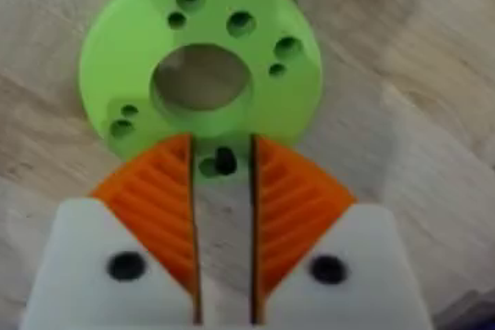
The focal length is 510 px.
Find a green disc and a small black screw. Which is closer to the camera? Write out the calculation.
Green disc: at (197, 0), depth ≈ 17.2 cm
Small black screw: at (126, 265), depth ≈ 14.3 cm
Comparison: 14.3 < 17.2
Closer to the camera: small black screw
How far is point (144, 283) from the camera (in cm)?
13.7
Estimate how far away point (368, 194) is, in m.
0.245
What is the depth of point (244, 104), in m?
0.193
